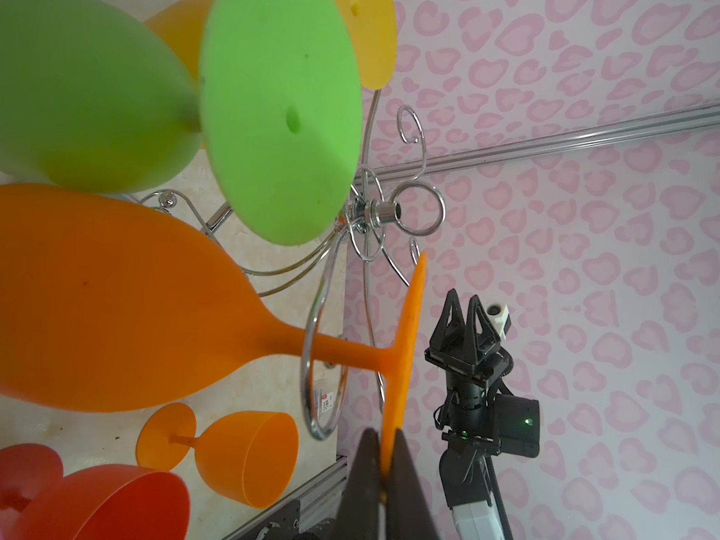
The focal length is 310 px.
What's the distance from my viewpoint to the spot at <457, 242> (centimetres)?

82.2 centimetres

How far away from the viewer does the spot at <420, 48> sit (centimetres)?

55.1 centimetres

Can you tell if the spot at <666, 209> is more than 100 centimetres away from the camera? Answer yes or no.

No

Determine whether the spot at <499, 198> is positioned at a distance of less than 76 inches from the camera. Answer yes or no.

Yes

